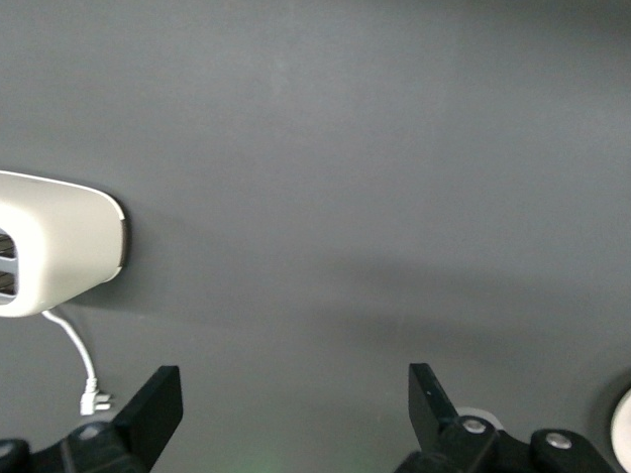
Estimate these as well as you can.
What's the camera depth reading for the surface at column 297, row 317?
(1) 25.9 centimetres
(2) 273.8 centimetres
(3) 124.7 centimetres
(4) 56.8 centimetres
(4)
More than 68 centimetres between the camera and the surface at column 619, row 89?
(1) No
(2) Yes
(1)
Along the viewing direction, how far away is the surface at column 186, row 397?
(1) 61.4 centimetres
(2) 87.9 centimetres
(1)
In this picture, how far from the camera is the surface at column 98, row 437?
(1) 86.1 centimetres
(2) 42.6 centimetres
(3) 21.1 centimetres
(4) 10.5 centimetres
(4)
